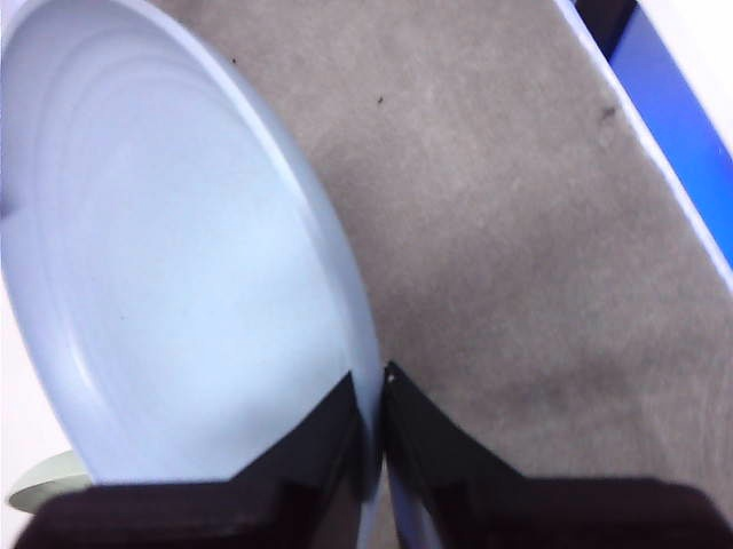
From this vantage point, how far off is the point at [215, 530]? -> Seen from the camera, the point at [215, 530] lies at a depth of 5.2 cm.
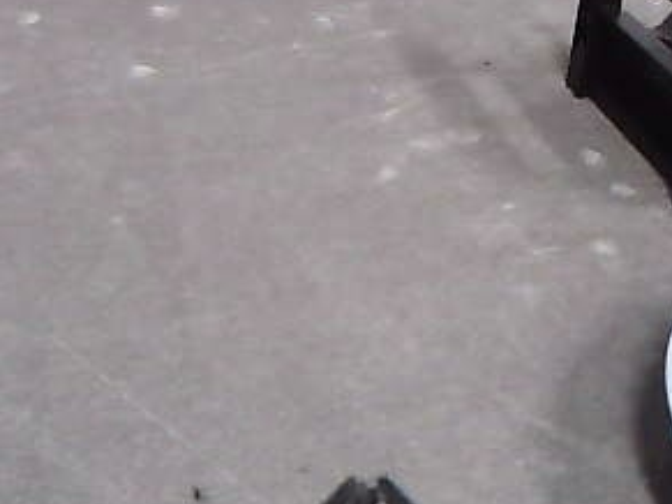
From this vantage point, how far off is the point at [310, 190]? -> Seen from the camera, the point at [310, 190] lies at a depth of 38.9 cm.
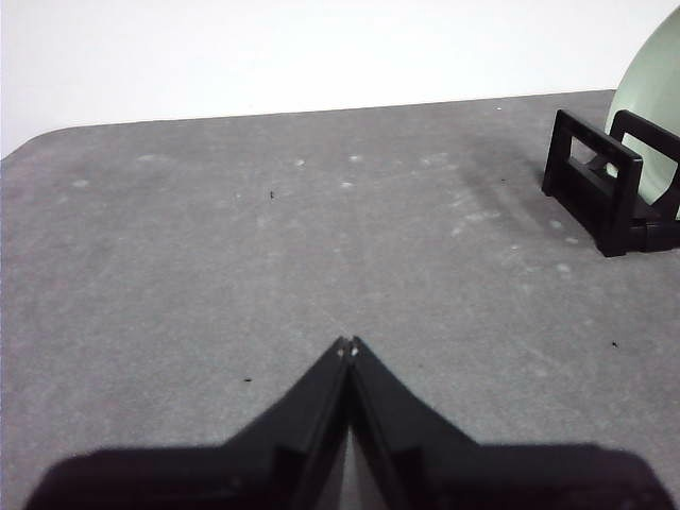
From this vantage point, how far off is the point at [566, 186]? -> Seen from the camera, the point at [566, 186] lies at a depth of 43.2 cm.
